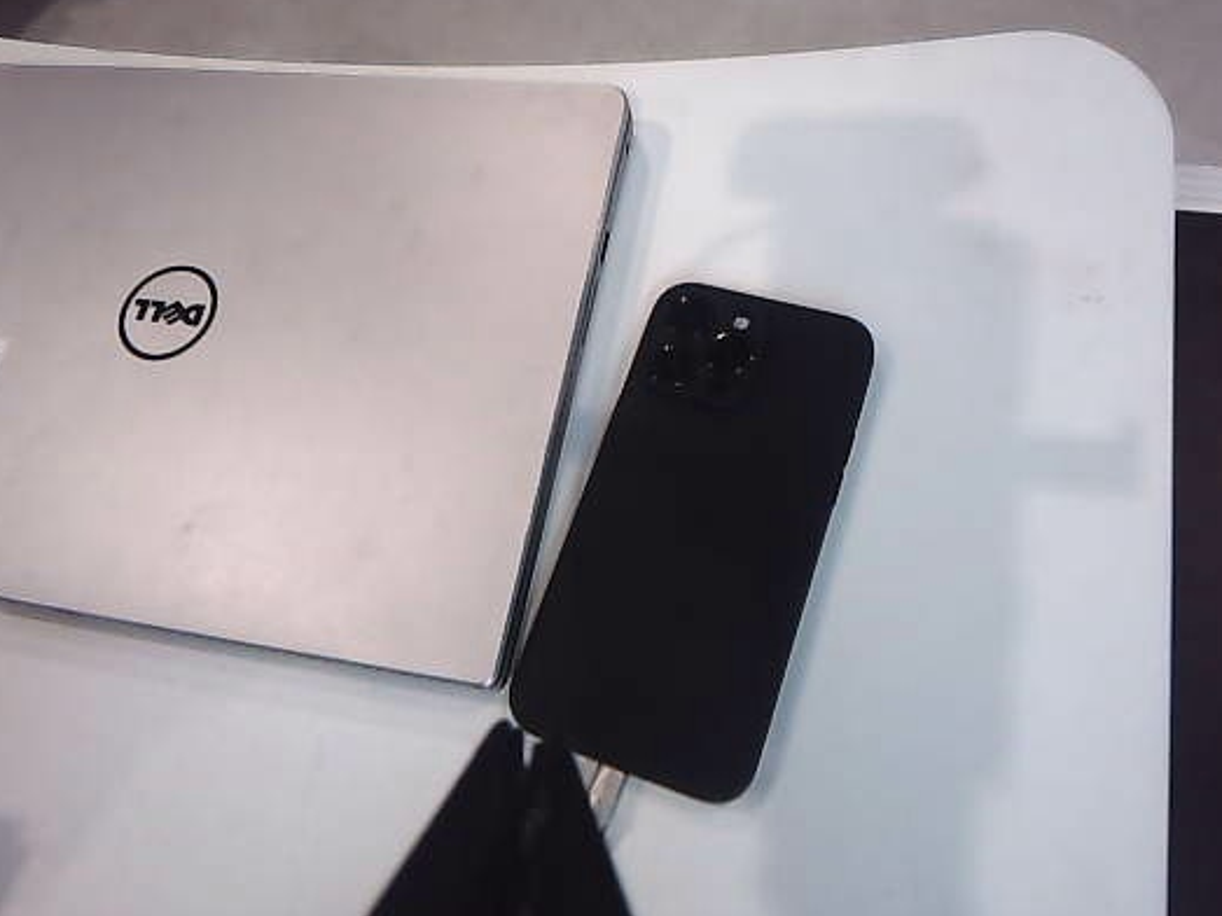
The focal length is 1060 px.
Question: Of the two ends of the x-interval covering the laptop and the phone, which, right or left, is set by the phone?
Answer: right

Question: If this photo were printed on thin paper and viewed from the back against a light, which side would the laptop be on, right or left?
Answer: right

